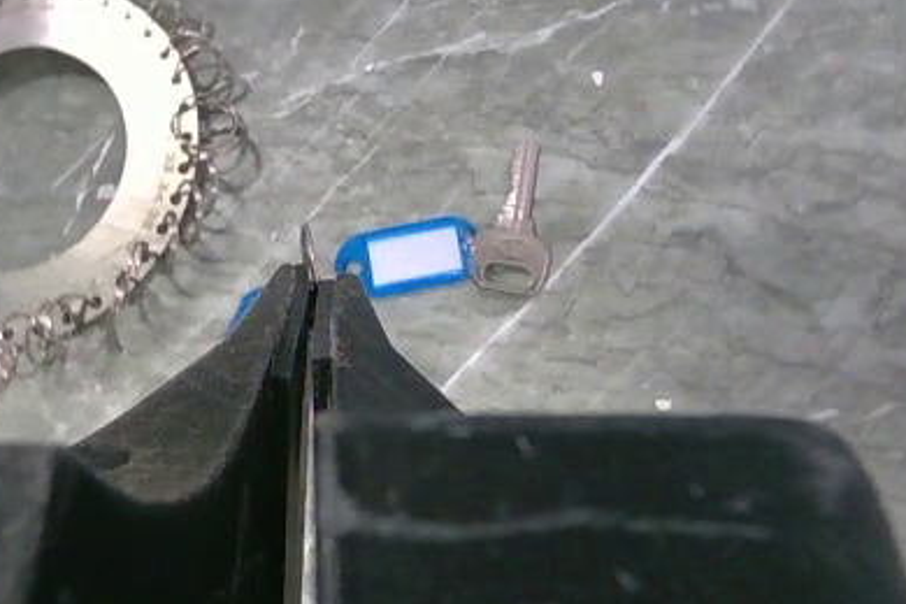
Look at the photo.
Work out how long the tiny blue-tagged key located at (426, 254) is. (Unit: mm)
about 44 mm
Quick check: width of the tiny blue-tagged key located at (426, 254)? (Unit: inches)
about 0.8 in
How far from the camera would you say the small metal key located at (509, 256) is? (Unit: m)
about 0.290 m
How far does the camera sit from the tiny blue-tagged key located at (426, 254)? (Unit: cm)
about 29.6 cm
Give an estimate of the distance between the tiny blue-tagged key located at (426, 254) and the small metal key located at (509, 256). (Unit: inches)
about 1.1 in
